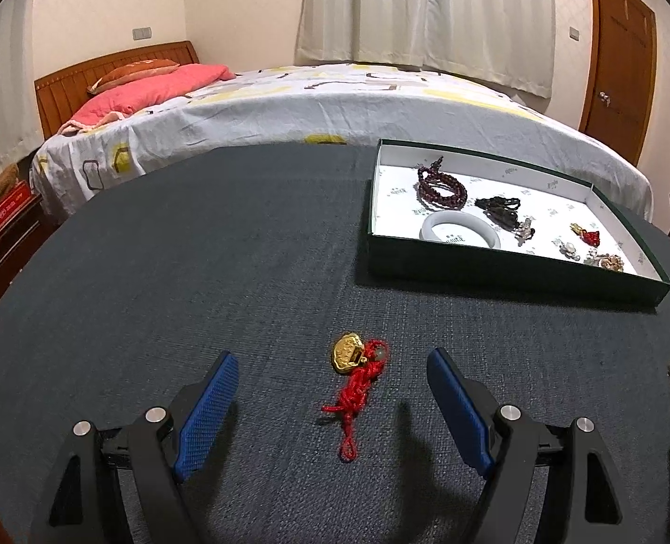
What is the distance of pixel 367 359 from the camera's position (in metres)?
0.145

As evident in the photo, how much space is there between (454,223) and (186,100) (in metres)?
0.899

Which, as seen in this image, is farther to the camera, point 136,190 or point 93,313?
point 136,190

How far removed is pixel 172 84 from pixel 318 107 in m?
0.950

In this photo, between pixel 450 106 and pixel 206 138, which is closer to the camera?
pixel 450 106

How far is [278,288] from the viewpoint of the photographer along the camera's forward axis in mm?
196

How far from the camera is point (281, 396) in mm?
138

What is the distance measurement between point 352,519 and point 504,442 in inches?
3.07

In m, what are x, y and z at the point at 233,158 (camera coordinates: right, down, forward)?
(-0.167, -0.190, 0.433)

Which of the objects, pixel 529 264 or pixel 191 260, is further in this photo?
pixel 191 260

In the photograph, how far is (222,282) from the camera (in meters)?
0.201

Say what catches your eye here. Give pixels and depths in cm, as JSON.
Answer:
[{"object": "gold charm", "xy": [346, 355], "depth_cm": 14.7}]

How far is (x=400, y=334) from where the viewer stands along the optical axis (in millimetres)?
166

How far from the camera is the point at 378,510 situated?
93 mm

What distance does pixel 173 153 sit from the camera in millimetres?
556

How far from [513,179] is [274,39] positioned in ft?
6.405

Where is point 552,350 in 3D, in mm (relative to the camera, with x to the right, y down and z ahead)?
(145, 51, 147)

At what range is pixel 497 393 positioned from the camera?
0.431ft
